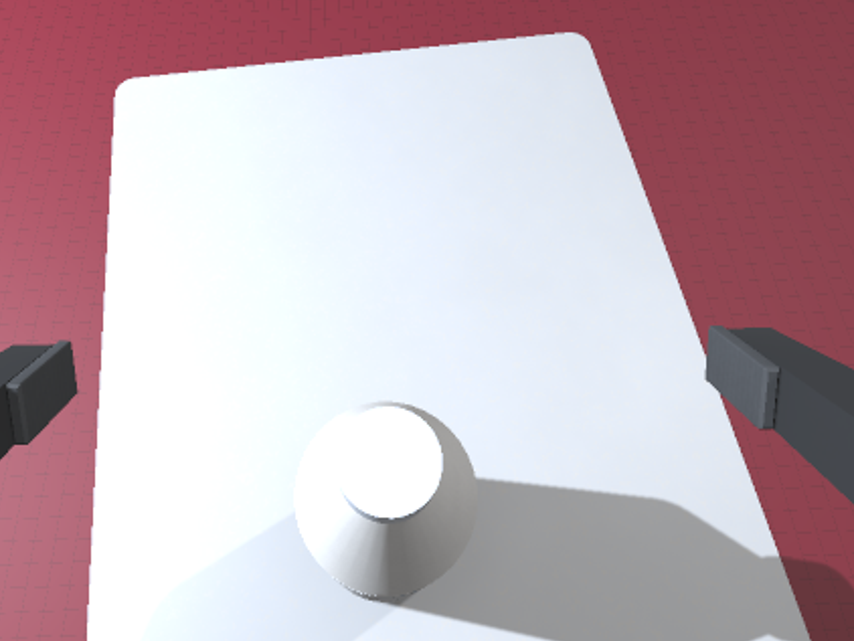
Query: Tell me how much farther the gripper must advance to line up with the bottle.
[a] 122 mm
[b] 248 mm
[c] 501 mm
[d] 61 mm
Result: [d]
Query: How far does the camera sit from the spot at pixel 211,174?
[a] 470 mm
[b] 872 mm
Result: [a]
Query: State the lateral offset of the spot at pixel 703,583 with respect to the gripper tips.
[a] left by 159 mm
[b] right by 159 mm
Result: [b]
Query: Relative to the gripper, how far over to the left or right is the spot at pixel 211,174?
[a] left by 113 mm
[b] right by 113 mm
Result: [a]
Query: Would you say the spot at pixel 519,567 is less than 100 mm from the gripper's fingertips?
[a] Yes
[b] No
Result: [b]
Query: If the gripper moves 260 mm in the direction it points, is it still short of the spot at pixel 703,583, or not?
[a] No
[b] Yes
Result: [a]
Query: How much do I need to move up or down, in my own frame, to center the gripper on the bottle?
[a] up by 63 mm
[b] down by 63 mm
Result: [b]
